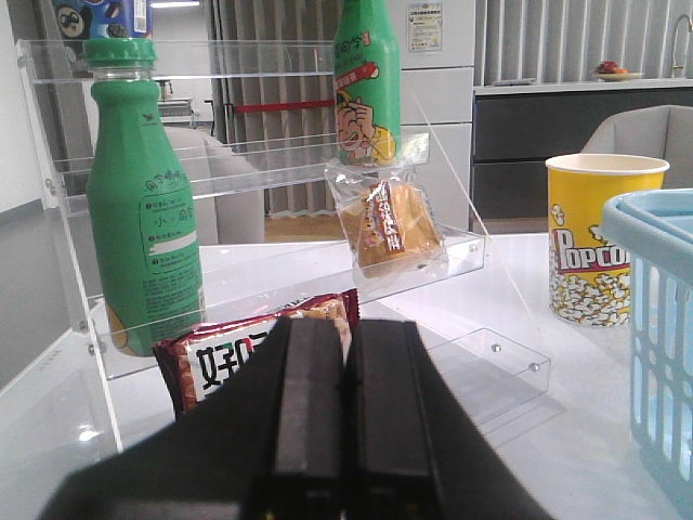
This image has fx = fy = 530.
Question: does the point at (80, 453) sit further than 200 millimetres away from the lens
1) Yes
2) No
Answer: 1) Yes

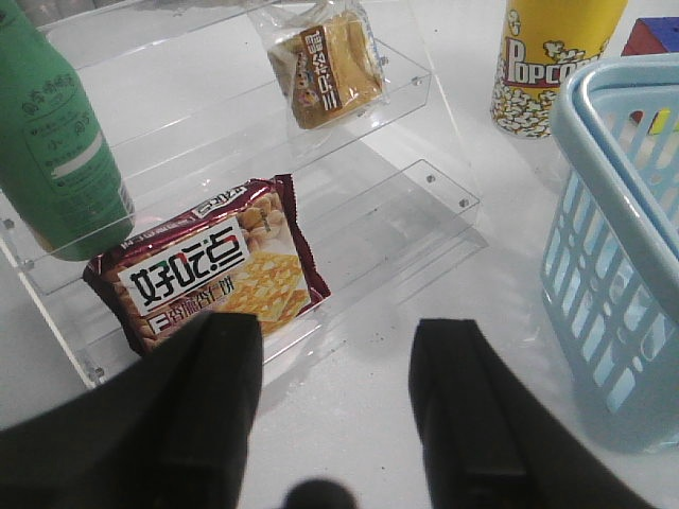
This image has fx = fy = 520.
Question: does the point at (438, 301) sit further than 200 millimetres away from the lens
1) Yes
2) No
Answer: 1) Yes

